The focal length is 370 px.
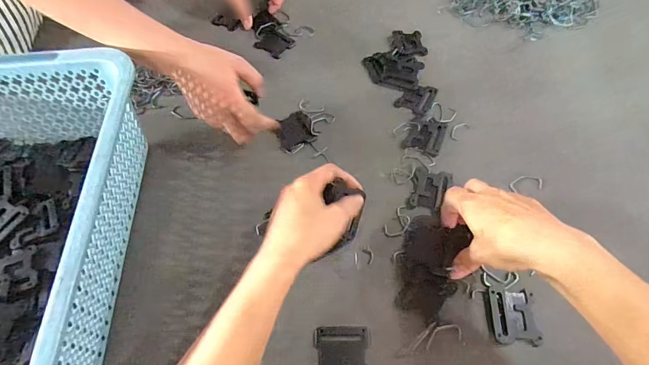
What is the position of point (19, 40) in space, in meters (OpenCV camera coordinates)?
(-0.440, -0.204, 0.535)

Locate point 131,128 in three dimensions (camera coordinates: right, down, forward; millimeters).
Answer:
(-209, -58, 402)

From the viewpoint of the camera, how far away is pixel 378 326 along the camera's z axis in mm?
349

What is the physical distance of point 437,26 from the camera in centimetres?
55.7

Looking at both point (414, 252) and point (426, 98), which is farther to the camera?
point (426, 98)

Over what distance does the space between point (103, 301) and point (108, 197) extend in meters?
0.094

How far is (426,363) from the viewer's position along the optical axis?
1.083 feet

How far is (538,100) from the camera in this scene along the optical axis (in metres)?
0.483

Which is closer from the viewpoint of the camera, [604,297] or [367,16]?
[604,297]

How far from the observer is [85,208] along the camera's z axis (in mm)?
290

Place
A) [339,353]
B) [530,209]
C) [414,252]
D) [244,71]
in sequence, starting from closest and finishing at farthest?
1. [530,209]
2. [339,353]
3. [414,252]
4. [244,71]

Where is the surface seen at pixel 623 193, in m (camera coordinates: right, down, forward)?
(0.332, 0.012, 0.412)

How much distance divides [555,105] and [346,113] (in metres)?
0.266

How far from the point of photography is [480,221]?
1.021 ft

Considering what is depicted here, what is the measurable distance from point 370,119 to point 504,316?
26.7cm

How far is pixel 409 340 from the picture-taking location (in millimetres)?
340

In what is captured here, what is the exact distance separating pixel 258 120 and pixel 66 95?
0.216 metres

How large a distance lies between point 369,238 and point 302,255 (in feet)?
0.355

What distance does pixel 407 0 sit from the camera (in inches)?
22.92

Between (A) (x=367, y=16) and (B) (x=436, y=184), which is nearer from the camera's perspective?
(B) (x=436, y=184)

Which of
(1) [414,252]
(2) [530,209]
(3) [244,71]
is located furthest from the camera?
(3) [244,71]

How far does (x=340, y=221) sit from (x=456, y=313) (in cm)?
14.3

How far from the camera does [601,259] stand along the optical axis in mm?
258
